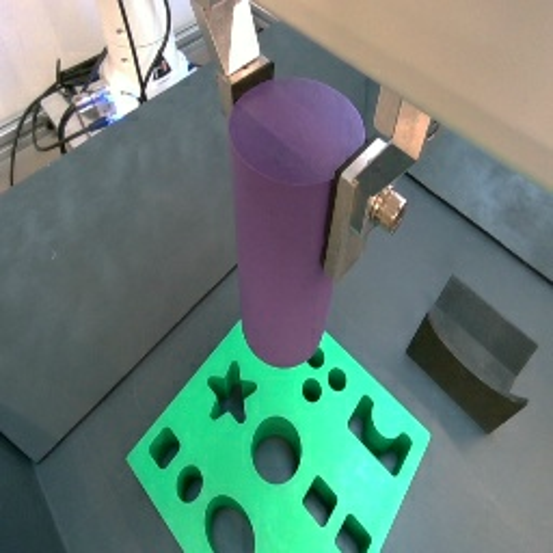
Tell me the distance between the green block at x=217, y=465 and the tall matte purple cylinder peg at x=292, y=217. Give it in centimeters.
Looks like 28.6 centimeters.
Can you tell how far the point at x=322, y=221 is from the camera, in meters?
I'd estimate 0.122 meters.
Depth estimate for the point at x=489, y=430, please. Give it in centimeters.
I'd say 40.8 centimeters.
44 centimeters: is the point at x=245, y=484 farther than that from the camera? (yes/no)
no
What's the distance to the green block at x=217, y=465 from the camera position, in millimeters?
Its depth is about 346 millimeters.
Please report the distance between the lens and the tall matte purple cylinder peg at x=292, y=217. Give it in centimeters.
The camera is 11.7 centimeters from the tall matte purple cylinder peg at x=292, y=217.
